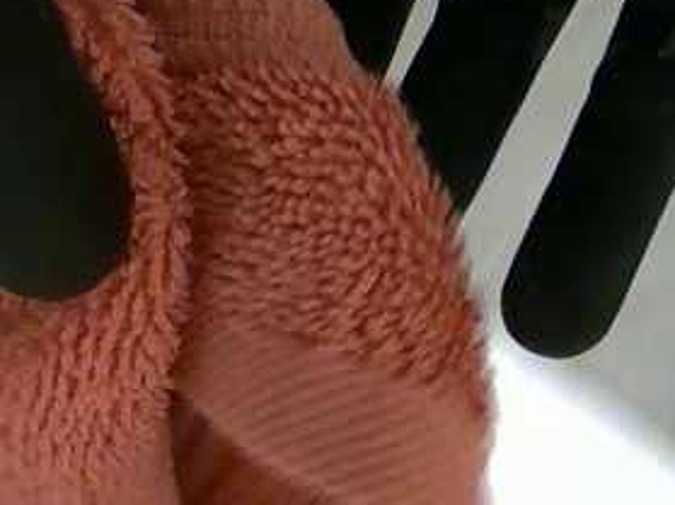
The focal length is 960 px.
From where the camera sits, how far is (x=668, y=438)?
1.874 feet

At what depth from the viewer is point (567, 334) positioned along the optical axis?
0.138 m

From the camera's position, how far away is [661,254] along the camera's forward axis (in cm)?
56.9

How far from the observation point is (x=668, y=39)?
13.1cm

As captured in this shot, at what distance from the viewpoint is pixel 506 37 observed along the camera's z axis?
5.76 inches

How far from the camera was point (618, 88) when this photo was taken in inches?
5.30

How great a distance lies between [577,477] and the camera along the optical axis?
42.8 centimetres

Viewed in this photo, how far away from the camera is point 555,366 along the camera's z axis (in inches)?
22.85

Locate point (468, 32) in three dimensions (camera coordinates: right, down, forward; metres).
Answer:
(0.019, -0.033, 0.147)

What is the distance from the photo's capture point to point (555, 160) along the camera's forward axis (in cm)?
58.7
